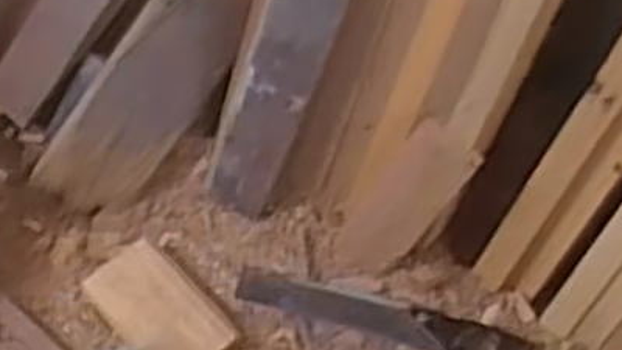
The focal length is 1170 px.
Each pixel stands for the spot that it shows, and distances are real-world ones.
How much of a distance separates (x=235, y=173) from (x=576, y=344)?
441 millimetres

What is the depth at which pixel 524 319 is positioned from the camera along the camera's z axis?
1.392 meters

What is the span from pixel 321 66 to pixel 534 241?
0.317 meters

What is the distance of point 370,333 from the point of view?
4.547 ft

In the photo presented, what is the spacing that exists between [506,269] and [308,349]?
247 millimetres

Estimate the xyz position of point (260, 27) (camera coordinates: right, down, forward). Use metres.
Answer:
(-0.055, -0.159, 1.264)

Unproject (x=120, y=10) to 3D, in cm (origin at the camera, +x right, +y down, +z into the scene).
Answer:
(-22.2, -19.2, 135.9)

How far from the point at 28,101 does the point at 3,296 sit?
0.252 m

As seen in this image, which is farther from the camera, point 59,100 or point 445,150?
point 59,100

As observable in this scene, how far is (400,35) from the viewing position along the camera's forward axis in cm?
124.0

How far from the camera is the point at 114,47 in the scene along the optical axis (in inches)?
54.05

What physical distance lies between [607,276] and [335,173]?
327 mm

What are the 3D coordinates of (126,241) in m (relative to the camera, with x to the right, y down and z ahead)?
(-0.220, 0.080, 1.386)

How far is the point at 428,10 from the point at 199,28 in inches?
10.82

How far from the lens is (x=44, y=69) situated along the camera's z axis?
4.611ft

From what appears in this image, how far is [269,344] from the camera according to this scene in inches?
53.25

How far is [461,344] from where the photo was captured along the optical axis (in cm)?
135.5

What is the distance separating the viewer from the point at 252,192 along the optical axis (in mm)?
1398

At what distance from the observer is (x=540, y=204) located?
51.56 inches
